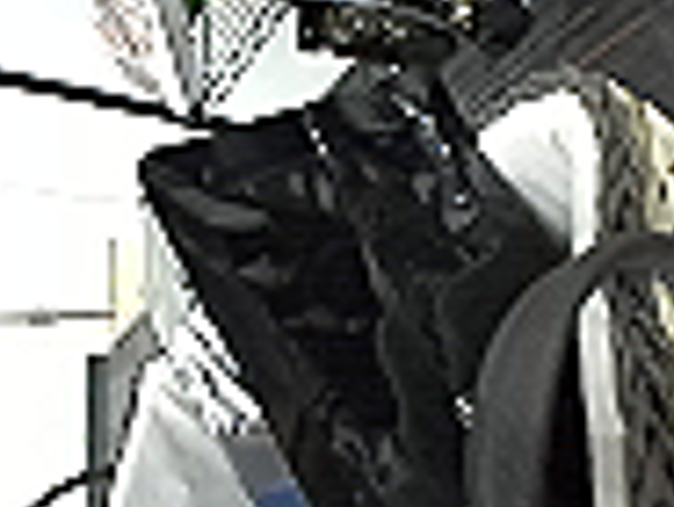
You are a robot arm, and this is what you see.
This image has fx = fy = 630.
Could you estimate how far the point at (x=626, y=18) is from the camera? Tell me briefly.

1.007m from the camera.

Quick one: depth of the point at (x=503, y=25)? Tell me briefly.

Around 0.894m.

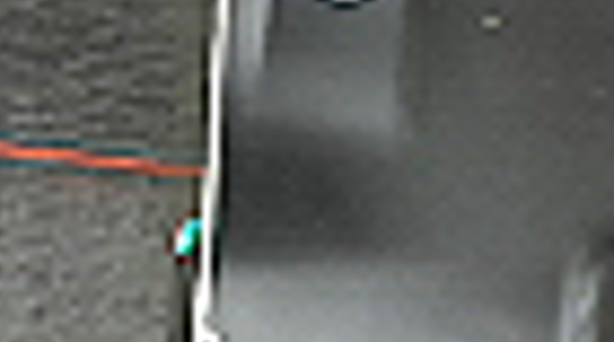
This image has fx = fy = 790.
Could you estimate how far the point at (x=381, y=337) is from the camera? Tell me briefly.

0.384m from the camera.

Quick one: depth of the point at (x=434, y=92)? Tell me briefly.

Around 0.403m.

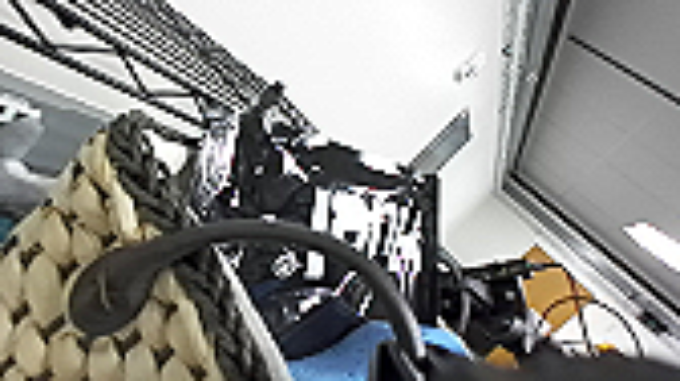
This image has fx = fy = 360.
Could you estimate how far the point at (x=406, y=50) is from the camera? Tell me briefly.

1.116m from the camera.

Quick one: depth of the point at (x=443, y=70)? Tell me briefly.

Around 1.343m.

